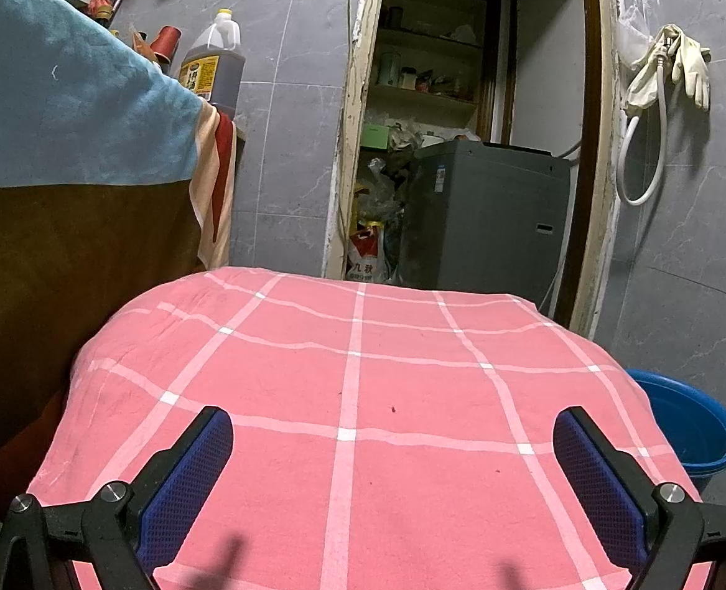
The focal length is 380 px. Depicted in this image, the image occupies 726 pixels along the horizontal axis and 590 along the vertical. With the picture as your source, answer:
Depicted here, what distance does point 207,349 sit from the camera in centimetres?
26.1

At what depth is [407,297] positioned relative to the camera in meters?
0.509

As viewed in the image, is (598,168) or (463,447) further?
(598,168)

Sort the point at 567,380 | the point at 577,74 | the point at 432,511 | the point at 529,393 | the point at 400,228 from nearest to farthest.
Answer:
the point at 432,511 < the point at 529,393 < the point at 567,380 < the point at 577,74 < the point at 400,228

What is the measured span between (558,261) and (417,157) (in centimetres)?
72.1

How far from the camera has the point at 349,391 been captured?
0.236 metres

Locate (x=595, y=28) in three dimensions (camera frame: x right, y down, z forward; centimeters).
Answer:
(70.4, -84.3, 80.5)

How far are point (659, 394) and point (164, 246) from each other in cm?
76.0

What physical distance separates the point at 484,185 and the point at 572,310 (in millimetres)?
504

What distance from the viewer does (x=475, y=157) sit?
3.834ft

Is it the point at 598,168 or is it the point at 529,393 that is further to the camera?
the point at 598,168

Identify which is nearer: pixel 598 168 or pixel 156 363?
pixel 156 363

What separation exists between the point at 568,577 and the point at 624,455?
3.38 inches

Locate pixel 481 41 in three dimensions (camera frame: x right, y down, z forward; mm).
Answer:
(686, -1536, 1850)

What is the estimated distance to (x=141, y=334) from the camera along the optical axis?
251 millimetres

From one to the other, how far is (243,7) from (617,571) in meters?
1.053

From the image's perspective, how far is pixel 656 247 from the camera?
2.664ft

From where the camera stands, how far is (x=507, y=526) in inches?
5.59

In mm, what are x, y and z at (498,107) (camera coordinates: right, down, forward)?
(754, -1074, 1887)

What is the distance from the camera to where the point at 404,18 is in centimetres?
182.8

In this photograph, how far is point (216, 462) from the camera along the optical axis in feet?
0.333

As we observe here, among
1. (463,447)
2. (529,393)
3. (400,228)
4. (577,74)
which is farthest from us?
(400,228)

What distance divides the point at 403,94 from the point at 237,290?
6.427 ft
